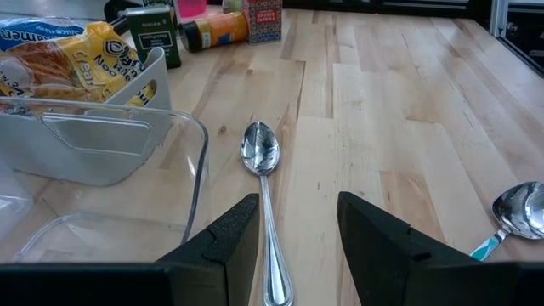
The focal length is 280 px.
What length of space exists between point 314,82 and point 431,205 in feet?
0.76

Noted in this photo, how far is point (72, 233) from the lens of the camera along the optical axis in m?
0.22

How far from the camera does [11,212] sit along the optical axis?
23.4 centimetres

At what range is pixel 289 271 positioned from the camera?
199mm

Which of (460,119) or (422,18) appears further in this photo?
(422,18)

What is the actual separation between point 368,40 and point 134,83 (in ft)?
1.42

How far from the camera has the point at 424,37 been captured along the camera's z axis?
52.7 cm

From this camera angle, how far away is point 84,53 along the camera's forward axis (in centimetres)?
22.4

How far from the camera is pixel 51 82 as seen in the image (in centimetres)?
20.6

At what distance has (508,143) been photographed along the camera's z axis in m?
0.30

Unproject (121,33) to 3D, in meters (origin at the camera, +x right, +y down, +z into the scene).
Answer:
(-0.295, -0.235, 0.525)

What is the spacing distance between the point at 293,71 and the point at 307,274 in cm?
30.7

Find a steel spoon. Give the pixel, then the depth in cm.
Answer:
[260, 157], 26.6 cm

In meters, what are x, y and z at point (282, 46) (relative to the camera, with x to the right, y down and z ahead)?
(0.015, -0.194, 0.488)

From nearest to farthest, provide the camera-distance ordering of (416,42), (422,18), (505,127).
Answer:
(505,127) → (416,42) → (422,18)

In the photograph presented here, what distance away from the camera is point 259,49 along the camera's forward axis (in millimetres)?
478

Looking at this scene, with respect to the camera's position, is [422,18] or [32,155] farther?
[422,18]

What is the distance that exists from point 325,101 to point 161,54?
7.96 inches
